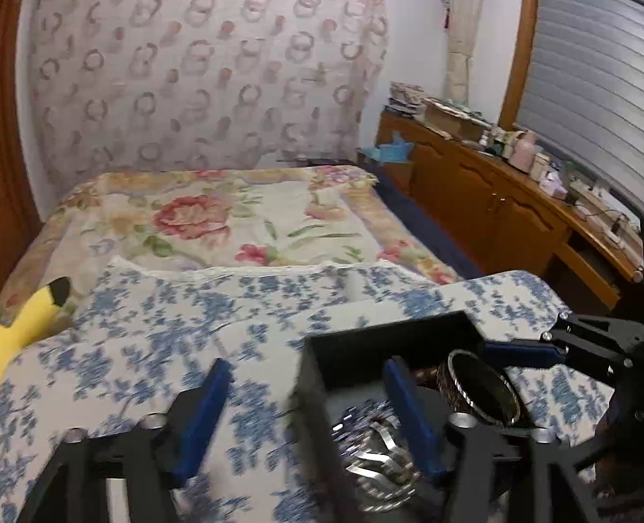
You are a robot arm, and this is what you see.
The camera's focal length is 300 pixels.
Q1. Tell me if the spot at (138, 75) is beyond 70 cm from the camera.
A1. yep

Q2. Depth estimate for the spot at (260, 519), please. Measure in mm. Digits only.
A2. 117

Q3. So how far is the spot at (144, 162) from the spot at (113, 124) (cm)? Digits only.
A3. 34.1

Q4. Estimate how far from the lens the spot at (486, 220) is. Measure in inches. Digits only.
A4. 53.1

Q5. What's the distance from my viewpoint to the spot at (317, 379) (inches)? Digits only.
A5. 5.6

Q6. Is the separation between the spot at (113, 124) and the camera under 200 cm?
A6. yep

